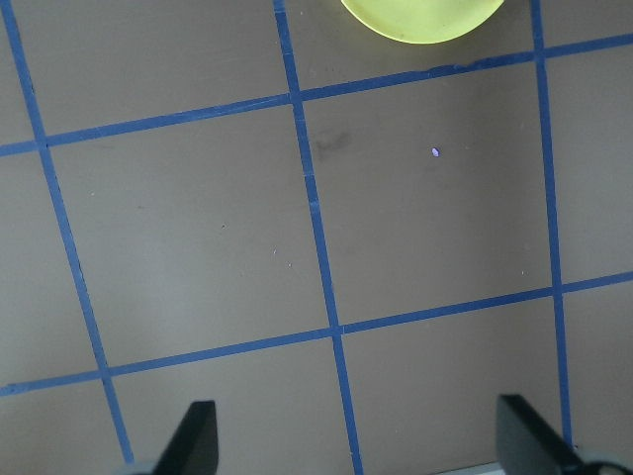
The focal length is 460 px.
For this image, is the camera closer to point <594, 429> or not, when compared with point <208, 163>? Reply YES or NO.
NO.
What distance separates point <290, 137> from the camera? Give it in cm. Reply in plain English.
Depth: 44.2 cm.
Could you estimate how far point <143, 172> is from the camera? Give it in cm. Reply in plain English.
The depth is 44.1 cm.
Depth estimate for point <347, 324>, please. Give it in cm. Reply in plain English.
Looks like 48.1 cm.
Say the depth of point <450, 156>. Give it in cm. Reply in plain English.
Close to 45.3 cm.
